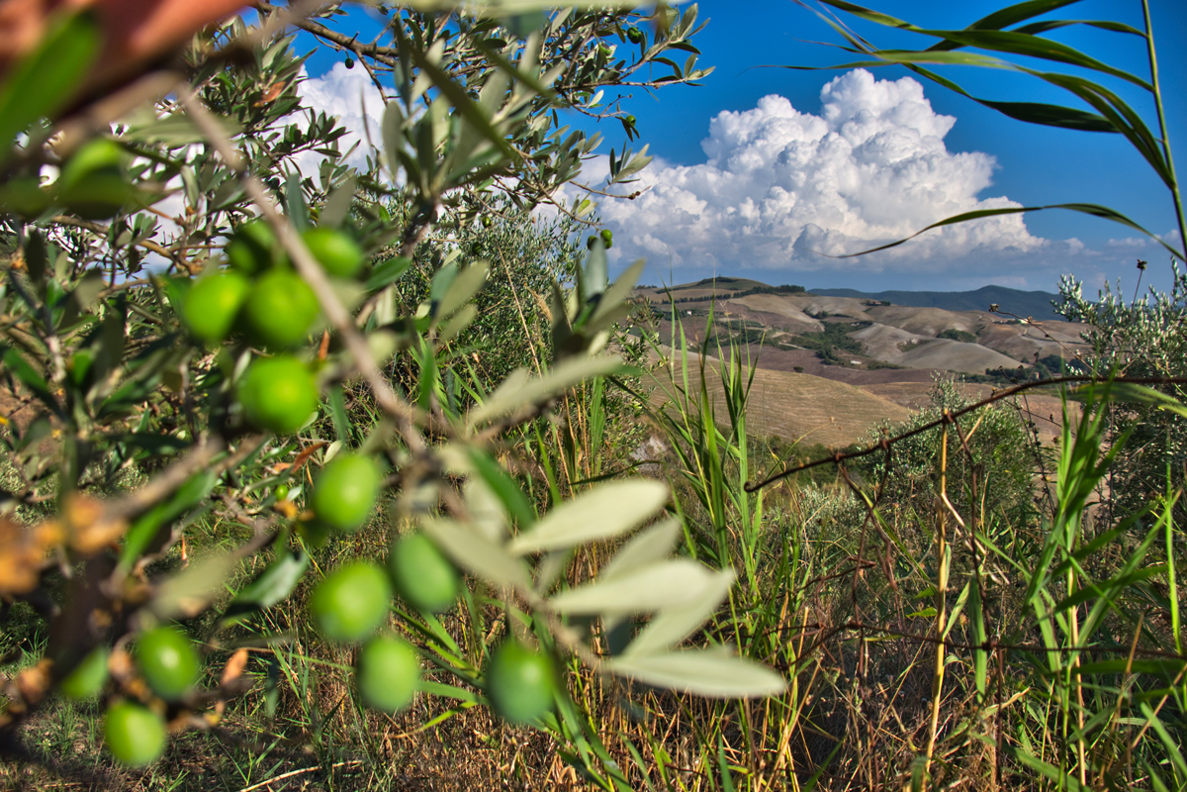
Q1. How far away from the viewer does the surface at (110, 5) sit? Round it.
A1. 7 in.

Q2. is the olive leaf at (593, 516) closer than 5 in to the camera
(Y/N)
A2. N.

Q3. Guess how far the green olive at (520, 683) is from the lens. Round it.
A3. 7 in.

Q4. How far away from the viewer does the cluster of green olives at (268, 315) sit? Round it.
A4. 7 in.

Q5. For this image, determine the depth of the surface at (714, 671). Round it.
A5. 7 in.

